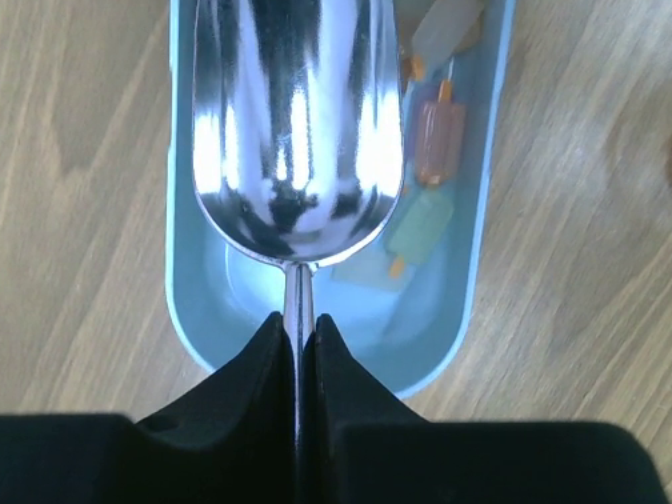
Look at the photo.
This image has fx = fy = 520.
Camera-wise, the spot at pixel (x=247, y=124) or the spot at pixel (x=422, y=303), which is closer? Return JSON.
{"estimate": "spot at pixel (x=247, y=124)"}
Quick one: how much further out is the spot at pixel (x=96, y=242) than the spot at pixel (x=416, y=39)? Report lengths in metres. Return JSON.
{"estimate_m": 0.030}
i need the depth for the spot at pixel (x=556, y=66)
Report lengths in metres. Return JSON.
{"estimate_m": 0.196}
